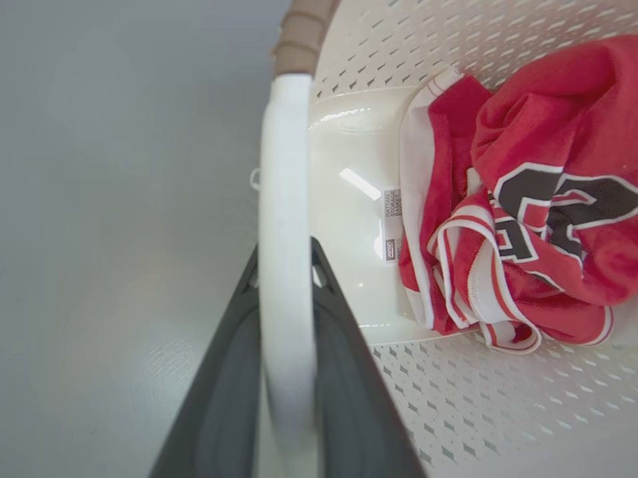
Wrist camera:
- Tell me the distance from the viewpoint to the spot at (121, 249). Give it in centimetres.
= 18.5
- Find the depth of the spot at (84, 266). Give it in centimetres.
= 18.0
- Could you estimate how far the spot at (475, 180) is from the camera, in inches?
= 7.2
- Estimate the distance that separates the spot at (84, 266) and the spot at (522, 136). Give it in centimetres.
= 24.2
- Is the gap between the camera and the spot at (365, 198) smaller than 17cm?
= No.
